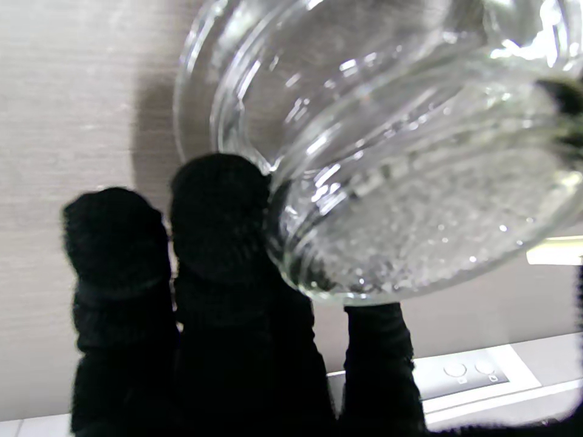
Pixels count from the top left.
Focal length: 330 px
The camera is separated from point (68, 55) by 6.5 cm.
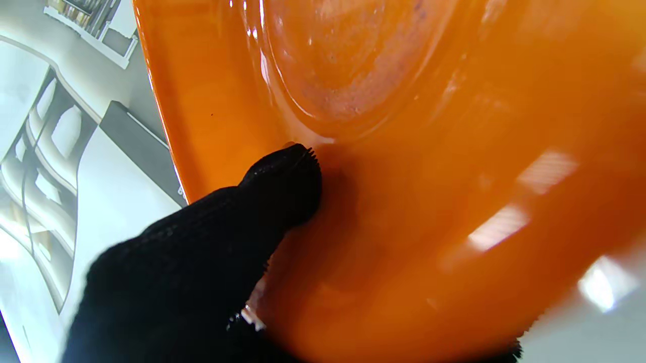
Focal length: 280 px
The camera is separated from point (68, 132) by 48.7 cm.
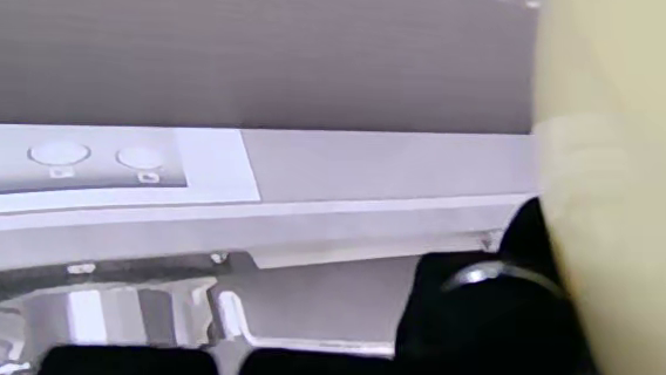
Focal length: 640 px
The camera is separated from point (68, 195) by 36.2 cm.
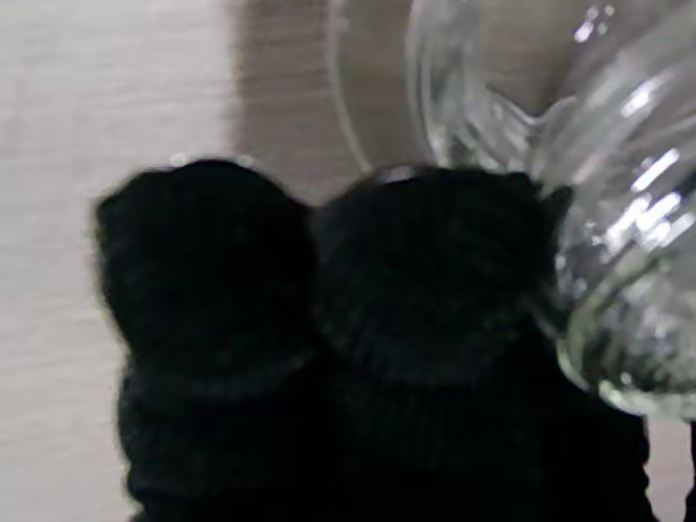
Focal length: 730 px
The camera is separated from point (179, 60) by 9.6 cm.
